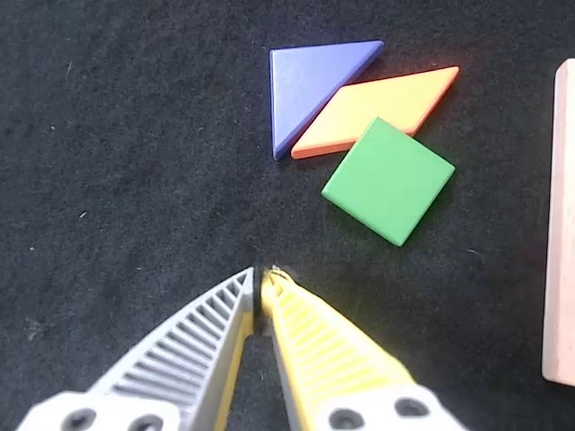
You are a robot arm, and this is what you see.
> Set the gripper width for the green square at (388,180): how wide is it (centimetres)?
~3.4 cm
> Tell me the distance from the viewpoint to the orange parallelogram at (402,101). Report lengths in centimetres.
~15.9 cm
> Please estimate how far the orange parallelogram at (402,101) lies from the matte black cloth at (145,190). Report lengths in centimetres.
~10.9 cm
